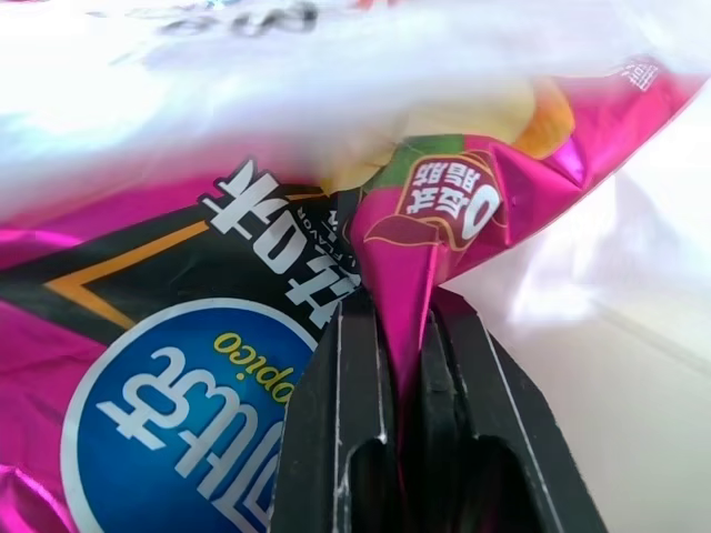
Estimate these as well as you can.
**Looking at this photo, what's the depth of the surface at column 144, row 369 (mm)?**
88

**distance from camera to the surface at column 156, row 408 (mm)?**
87

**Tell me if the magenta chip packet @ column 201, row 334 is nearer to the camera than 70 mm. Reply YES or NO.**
NO

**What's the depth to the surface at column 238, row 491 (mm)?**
86

